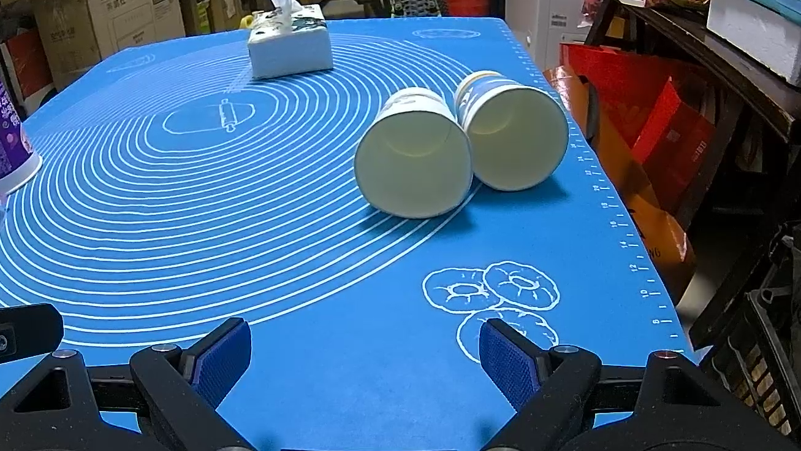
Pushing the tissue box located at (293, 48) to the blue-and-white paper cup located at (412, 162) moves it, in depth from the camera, closer
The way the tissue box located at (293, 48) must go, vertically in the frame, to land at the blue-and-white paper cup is down.
